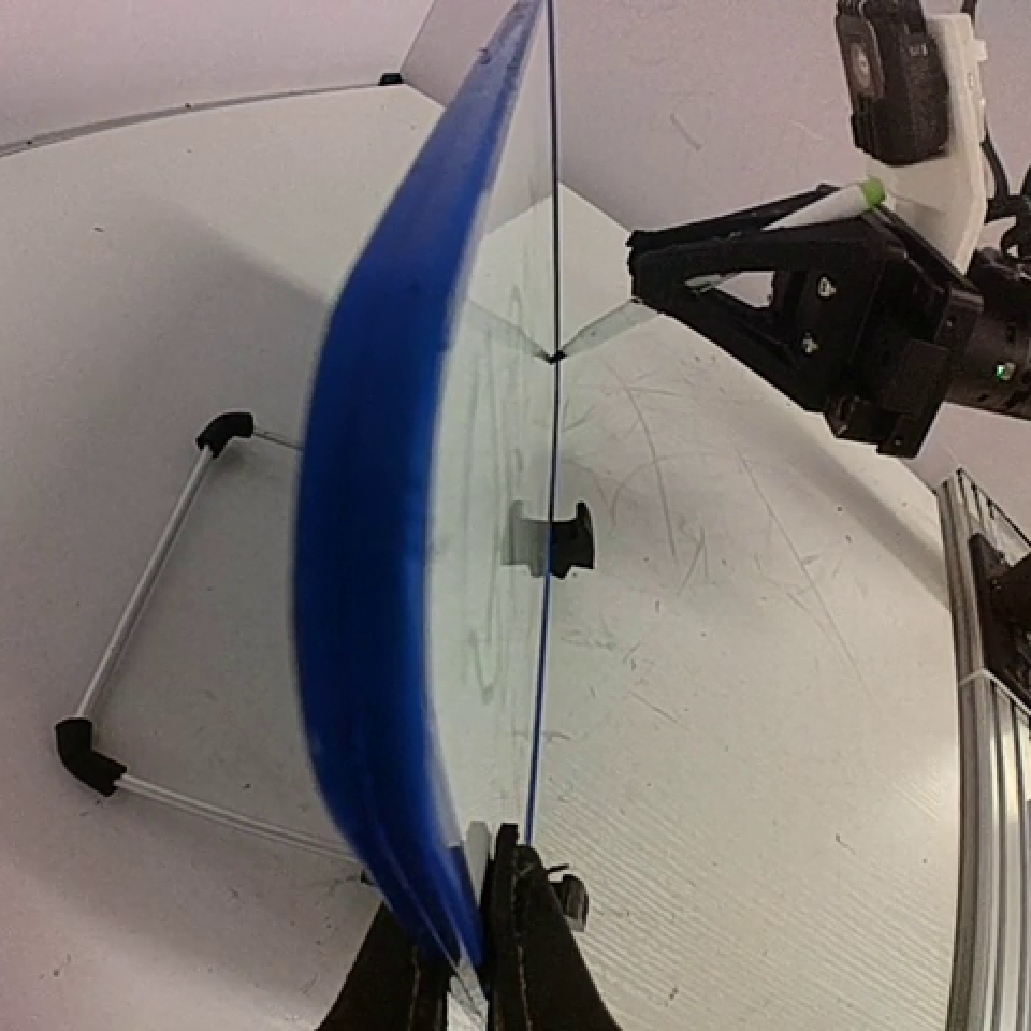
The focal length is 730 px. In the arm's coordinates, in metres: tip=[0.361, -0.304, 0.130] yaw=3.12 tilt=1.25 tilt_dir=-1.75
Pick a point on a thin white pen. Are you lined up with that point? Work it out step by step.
Thin white pen: pixel (834, 209)
Spot straight below the gripper: (286, 966)
Gap right in the image ≈ 0.100 m
Gap up in the image ≈ 0.190 m
Image right, in the arm's axes = (cos(yaw), sin(yaw)) = (cos(3.12), sin(3.12)) = (-1.000, 0.022)
Image up, in the arm's axes = (-sin(yaw), cos(yaw)) = (-0.022, -1.000)
Move = gap right · image right + gap up · image up = 0.100 · (-1.000, 0.022) + 0.190 · (-0.022, -1.000) = (-0.104, -0.188) m
Goal = tip + move = (0.361, -0.304) + (-0.104, -0.188) = (0.257, -0.492) m
Length of the move = √((-0.104)² + (-0.188)²) = 0.215 m
Lined up (within 0.02 m)? 0.215 ≥ 0.02, so no
